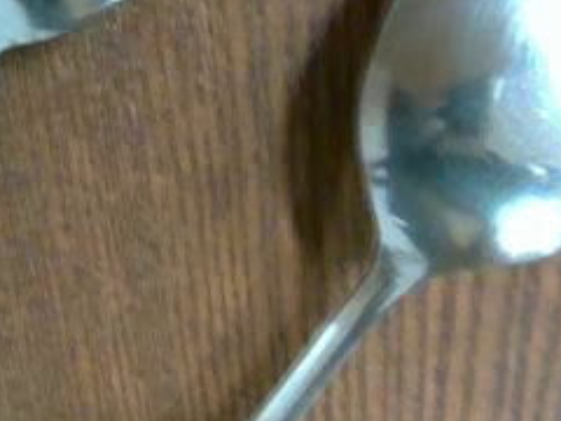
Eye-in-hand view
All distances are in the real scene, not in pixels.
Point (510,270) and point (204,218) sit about 47 millimetres from each other.
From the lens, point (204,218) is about 125 millimetres away.
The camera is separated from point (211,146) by 122 millimetres.
